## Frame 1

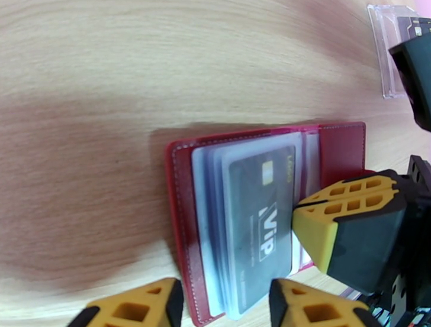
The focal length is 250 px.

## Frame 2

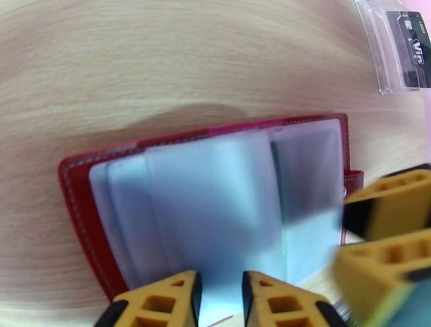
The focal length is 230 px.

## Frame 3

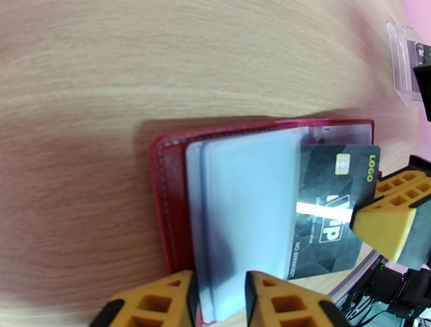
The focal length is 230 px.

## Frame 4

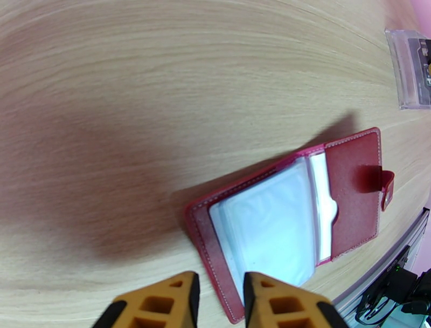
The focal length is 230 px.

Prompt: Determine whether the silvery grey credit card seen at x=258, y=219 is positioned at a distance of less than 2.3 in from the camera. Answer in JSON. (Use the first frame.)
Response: {"value": false}

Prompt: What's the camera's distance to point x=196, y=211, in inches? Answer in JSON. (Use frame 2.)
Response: {"value_in": 3.3}

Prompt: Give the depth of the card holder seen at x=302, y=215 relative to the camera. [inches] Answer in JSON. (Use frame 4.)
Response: {"value_in": 5.3}

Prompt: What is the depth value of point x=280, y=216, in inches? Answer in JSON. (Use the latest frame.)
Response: {"value_in": 5.0}

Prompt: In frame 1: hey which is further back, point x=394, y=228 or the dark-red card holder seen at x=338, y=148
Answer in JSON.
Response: {"value": "dark-red card holder seen at x=338, y=148"}

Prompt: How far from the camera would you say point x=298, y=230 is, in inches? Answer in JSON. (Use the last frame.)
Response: {"value_in": 5.4}

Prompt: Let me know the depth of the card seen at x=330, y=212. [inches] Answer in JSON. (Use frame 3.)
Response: {"value_in": 4.4}

